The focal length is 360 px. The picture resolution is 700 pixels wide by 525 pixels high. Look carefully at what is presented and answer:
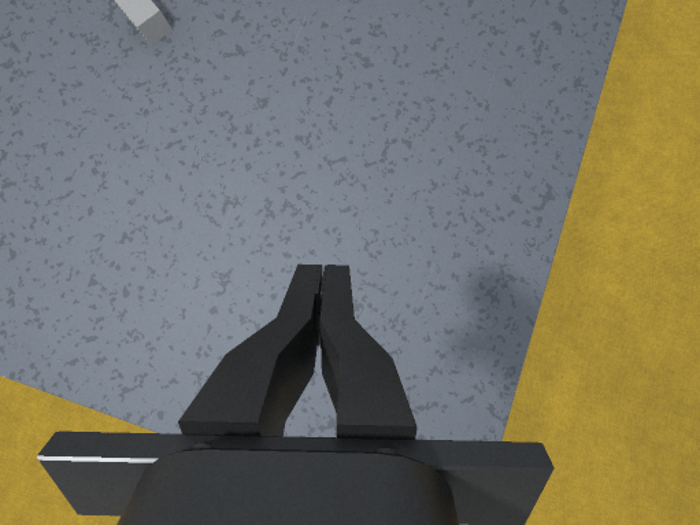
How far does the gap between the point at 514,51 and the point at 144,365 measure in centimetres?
53.9

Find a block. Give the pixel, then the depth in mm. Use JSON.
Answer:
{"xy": [145, 18], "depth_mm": 389}

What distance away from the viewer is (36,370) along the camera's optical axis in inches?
14.95

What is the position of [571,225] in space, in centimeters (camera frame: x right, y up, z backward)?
(74.7, 12.5, -121.9)

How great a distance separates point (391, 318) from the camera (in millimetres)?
387

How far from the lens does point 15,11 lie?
1.382 feet

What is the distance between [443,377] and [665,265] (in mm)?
1265

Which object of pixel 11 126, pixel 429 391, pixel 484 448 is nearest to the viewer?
pixel 484 448

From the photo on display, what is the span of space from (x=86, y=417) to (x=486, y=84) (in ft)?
4.661

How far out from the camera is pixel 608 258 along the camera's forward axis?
1208mm

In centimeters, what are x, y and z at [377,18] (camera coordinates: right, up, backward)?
(3.2, 28.5, -42.2)

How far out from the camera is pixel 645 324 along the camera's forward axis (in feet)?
3.893

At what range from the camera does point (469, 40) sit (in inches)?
16.51

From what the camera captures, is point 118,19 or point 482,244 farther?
point 118,19

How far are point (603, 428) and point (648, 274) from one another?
20.59 inches

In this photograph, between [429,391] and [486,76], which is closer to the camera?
[429,391]

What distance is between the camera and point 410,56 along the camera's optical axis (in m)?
0.417

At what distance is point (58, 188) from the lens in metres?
0.400
